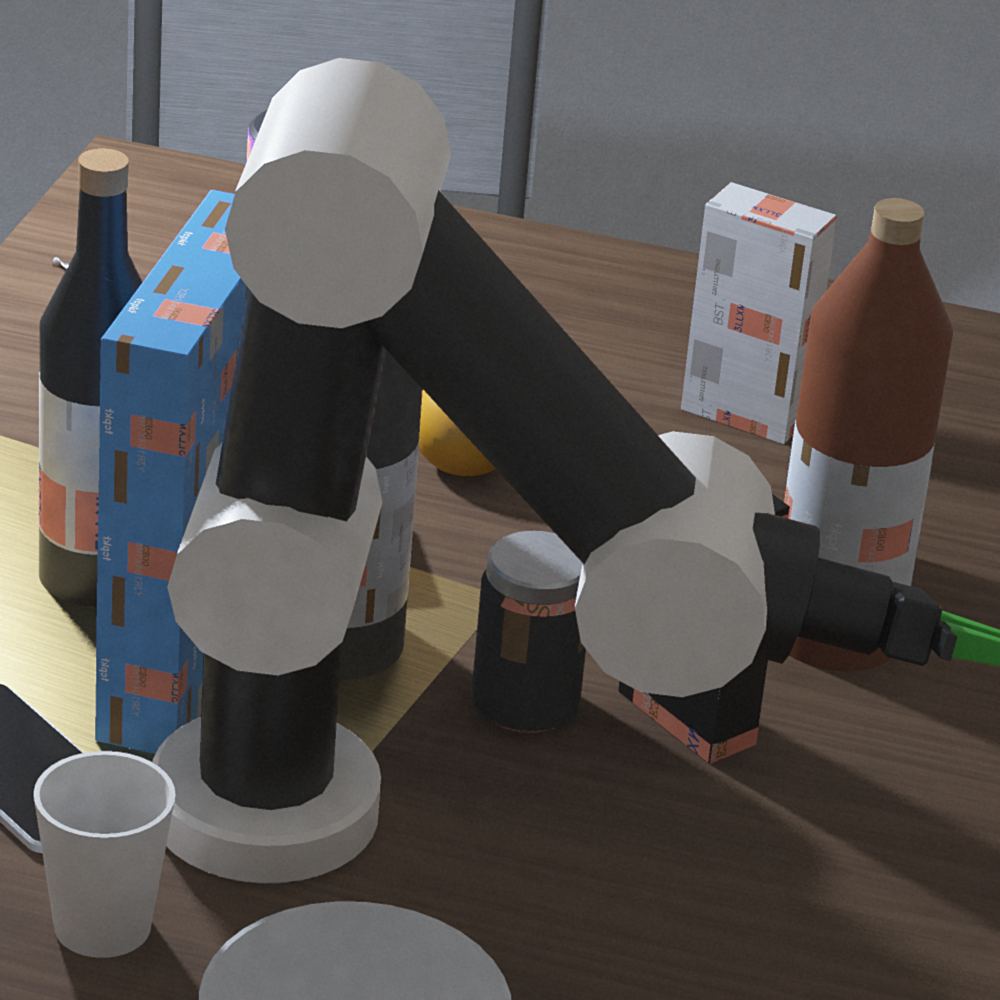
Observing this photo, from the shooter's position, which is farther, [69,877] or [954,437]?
[954,437]

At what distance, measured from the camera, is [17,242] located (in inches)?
102.96

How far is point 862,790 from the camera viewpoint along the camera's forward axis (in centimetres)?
211.4

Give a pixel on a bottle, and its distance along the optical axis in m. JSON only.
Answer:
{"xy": [870, 412], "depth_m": 2.116}

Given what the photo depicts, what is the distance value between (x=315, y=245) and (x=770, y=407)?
0.726 m

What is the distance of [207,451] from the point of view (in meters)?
2.018

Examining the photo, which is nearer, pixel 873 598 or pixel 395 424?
pixel 873 598

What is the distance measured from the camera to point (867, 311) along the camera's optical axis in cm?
209.5

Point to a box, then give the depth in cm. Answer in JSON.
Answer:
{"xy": [755, 309], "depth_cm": 241.0}

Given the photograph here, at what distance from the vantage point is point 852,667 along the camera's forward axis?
2218 millimetres

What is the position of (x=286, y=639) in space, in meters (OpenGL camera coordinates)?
(-0.118, -0.077, -1.910)

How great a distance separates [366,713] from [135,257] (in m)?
0.596

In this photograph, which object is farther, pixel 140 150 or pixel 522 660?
pixel 140 150

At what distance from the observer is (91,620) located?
220.4 centimetres

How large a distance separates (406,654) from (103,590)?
0.794 feet

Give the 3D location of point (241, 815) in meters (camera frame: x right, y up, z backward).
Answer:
(-0.149, -0.182, -1.990)

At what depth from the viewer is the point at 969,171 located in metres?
4.833

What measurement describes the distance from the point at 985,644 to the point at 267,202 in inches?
18.23

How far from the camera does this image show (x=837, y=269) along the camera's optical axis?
4560mm
